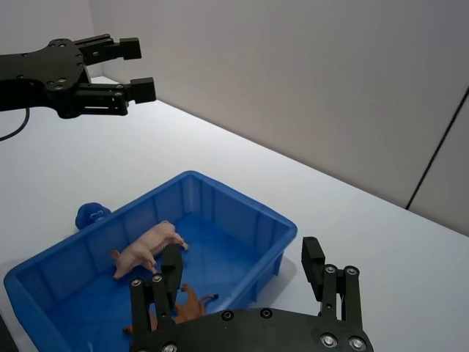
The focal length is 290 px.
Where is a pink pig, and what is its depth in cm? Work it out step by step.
Location: (139, 253)
Opposite edges: (115, 272), (179, 235)
Size in the image = √((179 - 115)² + (272 - 235)²) = 74 px
True size ≈ 8.5 cm
Depth = focal length · true size / size in the image = 290 · 8.5 / 74 = 33.3 cm
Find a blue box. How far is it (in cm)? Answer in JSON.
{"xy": [70, 306], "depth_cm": 30.8}
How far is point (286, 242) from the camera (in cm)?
30.9
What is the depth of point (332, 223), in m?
0.438
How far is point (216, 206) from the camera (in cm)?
39.8
